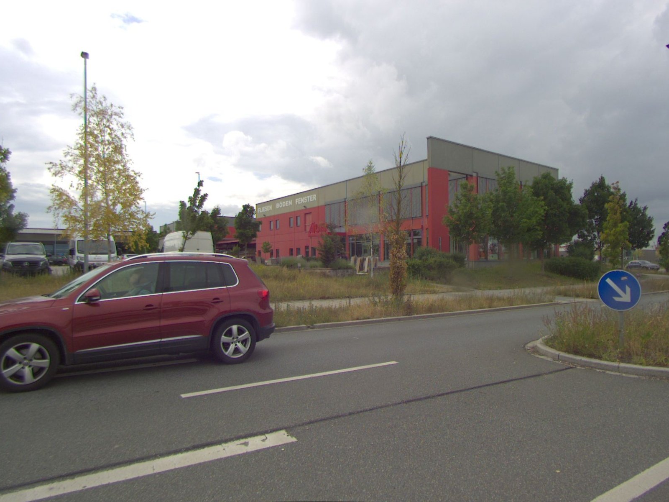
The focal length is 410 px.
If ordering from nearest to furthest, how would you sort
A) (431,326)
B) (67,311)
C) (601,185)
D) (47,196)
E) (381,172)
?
1. (67,311)
2. (431,326)
3. (47,196)
4. (601,185)
5. (381,172)

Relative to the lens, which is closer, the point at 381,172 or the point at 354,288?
the point at 354,288

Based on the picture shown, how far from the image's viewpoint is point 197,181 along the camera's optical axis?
2012 cm

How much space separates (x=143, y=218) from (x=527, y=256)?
4279cm

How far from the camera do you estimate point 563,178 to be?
3261cm

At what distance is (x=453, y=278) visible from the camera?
27315 millimetres

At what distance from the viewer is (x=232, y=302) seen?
20.3ft

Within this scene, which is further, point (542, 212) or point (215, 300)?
point (542, 212)

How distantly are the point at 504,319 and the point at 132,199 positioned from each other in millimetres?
13178

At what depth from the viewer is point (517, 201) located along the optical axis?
29.6 meters

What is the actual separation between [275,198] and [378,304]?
60.1 m

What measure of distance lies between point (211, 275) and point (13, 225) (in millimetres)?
16868

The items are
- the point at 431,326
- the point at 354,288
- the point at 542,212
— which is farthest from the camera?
the point at 542,212

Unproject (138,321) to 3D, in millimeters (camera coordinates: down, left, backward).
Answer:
(914, 2641, -5444)

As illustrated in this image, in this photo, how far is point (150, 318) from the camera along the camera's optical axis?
18.3 feet

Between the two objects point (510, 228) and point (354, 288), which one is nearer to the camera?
point (354, 288)

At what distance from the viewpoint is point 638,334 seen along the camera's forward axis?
644 cm

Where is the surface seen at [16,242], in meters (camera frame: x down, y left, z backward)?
(-1.34, 54.00, -68.19)

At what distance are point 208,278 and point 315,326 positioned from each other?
169 inches

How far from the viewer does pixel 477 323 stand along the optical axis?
10239 mm

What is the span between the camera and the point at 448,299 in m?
13.8

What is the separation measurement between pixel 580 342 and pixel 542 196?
29.7 metres

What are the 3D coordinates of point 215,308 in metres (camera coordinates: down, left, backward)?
(0.82, 1.76, -6.06)
